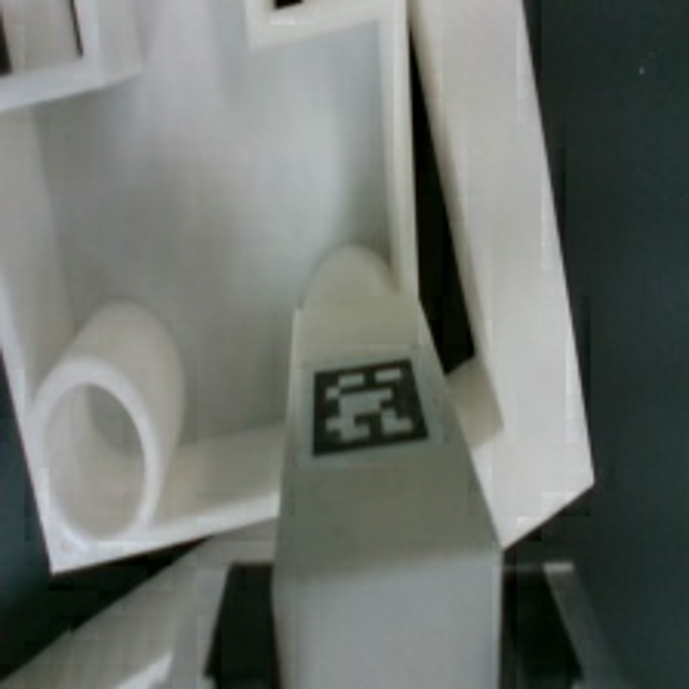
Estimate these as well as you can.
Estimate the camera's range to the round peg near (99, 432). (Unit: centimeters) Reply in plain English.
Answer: The round peg near (99, 432) sits 14.9 centimetres from the camera.
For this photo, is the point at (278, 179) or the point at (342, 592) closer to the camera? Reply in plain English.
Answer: Comparing how far the point at (278, 179) and the point at (342, 592) are from the camera, the nearer is the point at (342, 592).
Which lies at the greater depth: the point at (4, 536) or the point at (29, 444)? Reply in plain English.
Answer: Of the point at (4, 536) and the point at (29, 444), the one with the larger depth is the point at (4, 536).
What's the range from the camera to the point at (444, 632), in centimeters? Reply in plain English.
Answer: The point at (444, 632) sits 6.8 centimetres from the camera.
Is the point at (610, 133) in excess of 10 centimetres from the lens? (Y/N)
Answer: Y
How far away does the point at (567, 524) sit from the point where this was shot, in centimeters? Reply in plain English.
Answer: In this image, the depth of the point at (567, 524) is roughly 16.9 centimetres.
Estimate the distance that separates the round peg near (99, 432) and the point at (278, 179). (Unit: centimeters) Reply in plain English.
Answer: A straight line from the round peg near (99, 432) to the point at (278, 179) would be 7.0 centimetres long.
